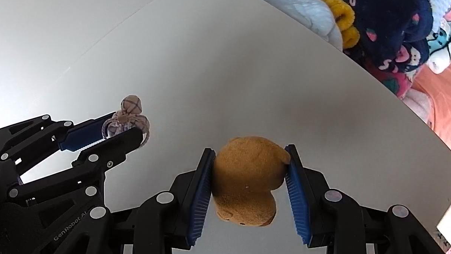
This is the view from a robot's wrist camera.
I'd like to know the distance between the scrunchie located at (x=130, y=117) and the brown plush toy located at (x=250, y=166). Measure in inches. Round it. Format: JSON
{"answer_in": 4}
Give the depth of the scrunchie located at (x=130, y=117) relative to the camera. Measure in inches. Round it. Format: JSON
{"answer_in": 6}
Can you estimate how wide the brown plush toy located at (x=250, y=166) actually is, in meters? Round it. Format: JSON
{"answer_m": 0.03}
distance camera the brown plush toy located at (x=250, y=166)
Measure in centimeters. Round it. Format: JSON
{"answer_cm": 10}
